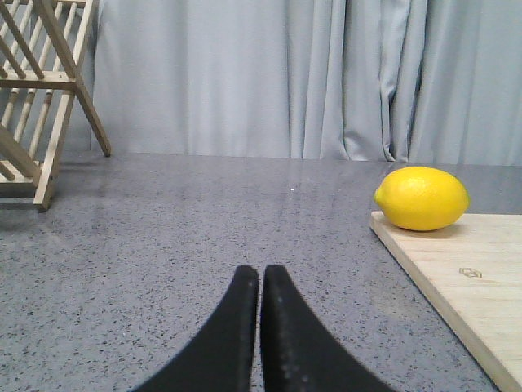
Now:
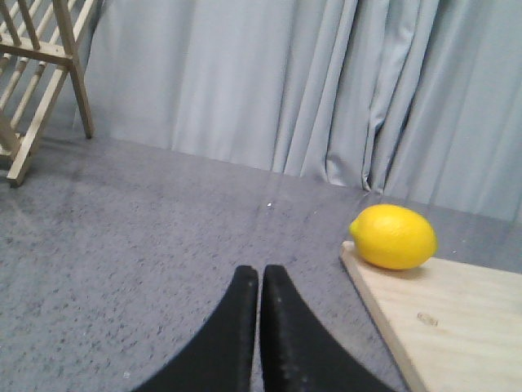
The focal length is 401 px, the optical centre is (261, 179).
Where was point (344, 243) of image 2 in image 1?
[373, 214]
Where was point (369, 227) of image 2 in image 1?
[394, 192]
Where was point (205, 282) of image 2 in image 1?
hidden
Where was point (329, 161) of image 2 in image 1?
[347, 138]
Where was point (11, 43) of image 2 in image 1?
[17, 77]
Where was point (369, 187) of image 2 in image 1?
[393, 157]
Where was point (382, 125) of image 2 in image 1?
[394, 93]
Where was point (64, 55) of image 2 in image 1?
[68, 79]
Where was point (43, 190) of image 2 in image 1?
[70, 210]
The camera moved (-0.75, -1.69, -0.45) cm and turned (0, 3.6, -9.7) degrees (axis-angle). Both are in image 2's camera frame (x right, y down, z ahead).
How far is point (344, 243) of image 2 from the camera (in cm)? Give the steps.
Match in image 1: (373, 214)
Lens distortion: small
Without the rotation = (373, 214) rotated by (0, -3.6, 9.7) degrees = (339, 229)
Parallax in y = 229 - 243 = -14 px
Pixels from centre = 229 - 179 = 50 px
Depth = (focal length * move down - pixels from centre * move ahead) / parallax = (401 * (-1.69) - 50 * (-0.45)) / (-14) = (-677.69 - (-22.5)) / (-14) = -655.19 / (-14) = 46.8 cm
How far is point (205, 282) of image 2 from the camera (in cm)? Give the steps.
Match in image 1: hidden, so can't triangulate
Depth by eye ≈ 35.7 cm
